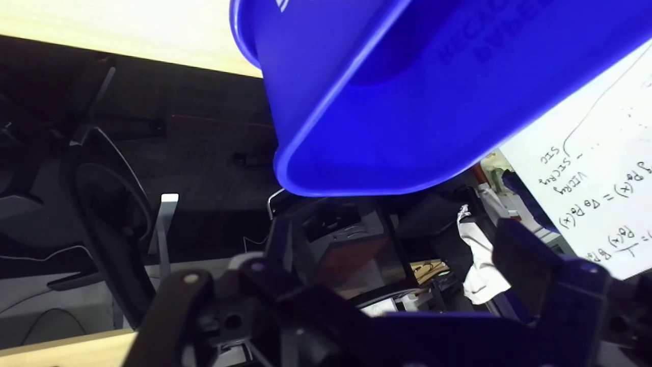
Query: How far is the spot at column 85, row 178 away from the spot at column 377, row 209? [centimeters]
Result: About 119.2 centimeters
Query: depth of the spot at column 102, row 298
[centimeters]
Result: About 248.8 centimeters
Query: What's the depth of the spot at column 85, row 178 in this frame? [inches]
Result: About 46.5 inches
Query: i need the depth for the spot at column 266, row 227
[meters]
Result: About 2.955 meters
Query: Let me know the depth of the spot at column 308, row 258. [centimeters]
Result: About 178.8 centimeters
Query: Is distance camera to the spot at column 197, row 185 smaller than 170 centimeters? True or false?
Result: False
